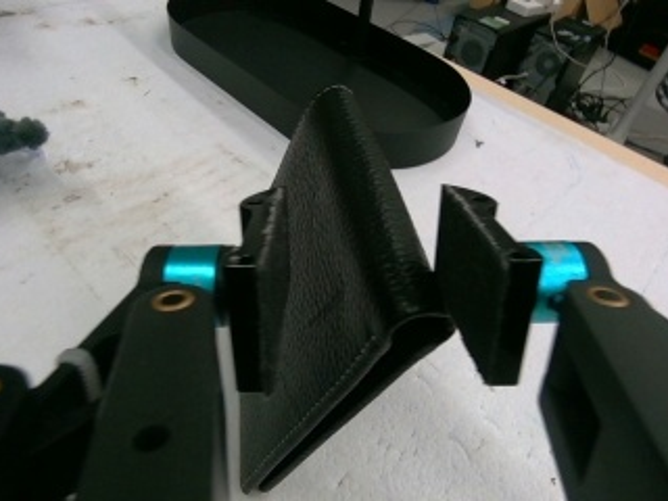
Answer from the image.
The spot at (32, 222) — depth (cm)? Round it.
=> 24 cm
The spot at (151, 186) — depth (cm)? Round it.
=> 27 cm
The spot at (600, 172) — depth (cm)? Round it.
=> 34 cm
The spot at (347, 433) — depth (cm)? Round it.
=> 18 cm
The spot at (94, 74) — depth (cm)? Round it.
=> 35 cm
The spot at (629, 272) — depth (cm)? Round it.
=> 27 cm
